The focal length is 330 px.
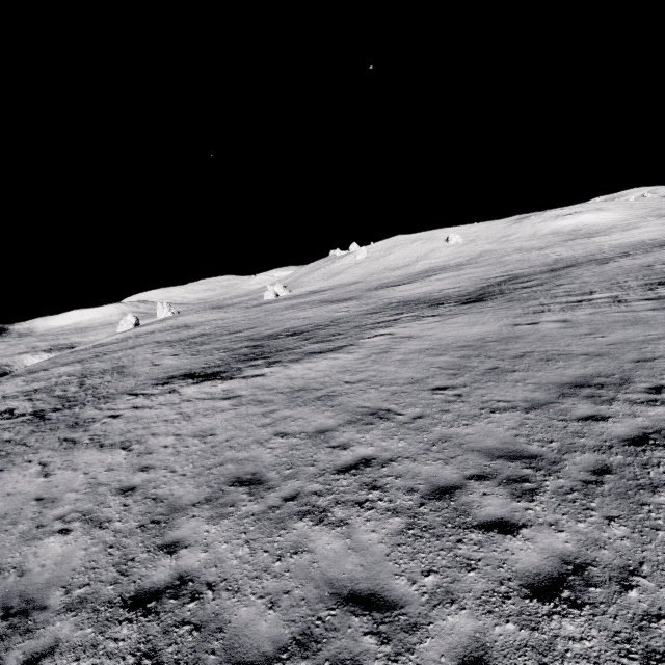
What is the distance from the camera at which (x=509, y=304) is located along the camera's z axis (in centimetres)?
2130

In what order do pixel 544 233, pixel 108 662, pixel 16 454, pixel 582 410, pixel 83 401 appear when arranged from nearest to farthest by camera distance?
pixel 108 662 < pixel 582 410 < pixel 16 454 < pixel 83 401 < pixel 544 233

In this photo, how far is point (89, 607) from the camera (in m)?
5.30

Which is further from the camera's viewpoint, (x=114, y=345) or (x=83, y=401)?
(x=114, y=345)

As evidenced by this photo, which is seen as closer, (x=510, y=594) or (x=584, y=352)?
(x=510, y=594)

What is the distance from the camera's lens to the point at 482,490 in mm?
6020

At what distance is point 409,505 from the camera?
6.04m

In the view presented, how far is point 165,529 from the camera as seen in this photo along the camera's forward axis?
6777 millimetres

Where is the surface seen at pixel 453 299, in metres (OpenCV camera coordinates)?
(10.19, -2.76, 28.00)

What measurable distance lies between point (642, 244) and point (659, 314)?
3476 centimetres

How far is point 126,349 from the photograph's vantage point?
4091 cm

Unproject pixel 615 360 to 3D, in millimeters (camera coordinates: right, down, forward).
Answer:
(8675, 844, 10188)

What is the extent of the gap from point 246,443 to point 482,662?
752cm

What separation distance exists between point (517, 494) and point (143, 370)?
86.5 ft

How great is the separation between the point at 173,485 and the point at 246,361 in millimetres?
13022

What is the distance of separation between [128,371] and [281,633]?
26856mm

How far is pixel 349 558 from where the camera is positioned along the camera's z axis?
520 cm

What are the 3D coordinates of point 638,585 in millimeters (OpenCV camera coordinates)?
(3676, 3039, 3994)

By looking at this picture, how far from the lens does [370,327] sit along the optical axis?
23.5 m

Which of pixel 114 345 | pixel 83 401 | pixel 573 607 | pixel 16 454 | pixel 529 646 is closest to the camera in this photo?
pixel 529 646

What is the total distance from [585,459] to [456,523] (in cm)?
294

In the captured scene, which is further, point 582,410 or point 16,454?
point 16,454

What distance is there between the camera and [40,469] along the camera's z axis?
11062mm
